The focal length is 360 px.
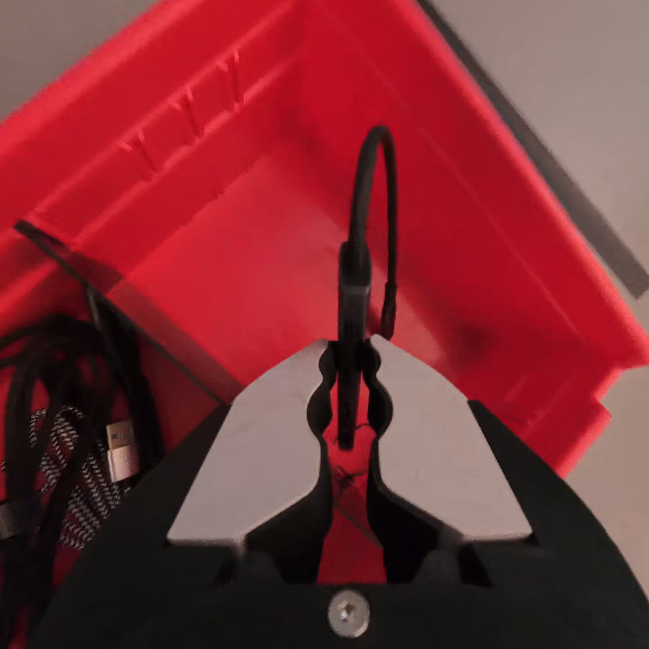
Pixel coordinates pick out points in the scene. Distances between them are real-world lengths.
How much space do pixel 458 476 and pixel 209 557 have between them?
0.163 ft

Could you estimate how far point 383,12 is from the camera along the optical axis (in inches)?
5.41

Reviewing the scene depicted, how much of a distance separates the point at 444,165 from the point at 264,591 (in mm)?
168

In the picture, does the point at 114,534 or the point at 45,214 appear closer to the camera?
the point at 114,534

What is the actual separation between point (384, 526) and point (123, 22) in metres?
0.276

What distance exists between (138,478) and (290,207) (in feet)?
0.565

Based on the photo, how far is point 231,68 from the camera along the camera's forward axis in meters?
0.157

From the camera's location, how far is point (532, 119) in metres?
0.260

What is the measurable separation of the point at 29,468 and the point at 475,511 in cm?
18.1

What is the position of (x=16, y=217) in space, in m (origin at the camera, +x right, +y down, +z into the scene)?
(-0.098, -0.033, 0.130)

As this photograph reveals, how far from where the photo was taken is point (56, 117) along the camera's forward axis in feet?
0.384

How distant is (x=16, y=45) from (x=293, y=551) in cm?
27.4

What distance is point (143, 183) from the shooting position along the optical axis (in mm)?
166

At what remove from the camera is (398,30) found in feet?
0.453

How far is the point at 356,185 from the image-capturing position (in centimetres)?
10.1

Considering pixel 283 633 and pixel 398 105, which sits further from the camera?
pixel 398 105

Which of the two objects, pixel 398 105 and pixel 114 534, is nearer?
pixel 114 534

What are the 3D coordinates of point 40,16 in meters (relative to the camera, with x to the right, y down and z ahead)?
(-0.141, -0.152, 0.215)

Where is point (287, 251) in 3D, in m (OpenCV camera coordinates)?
(-0.020, -0.041, 0.224)

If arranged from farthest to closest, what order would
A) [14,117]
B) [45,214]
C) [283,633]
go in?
[45,214]
[14,117]
[283,633]

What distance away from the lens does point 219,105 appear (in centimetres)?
16.8

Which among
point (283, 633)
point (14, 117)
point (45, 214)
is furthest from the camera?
point (45, 214)

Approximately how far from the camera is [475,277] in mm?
199
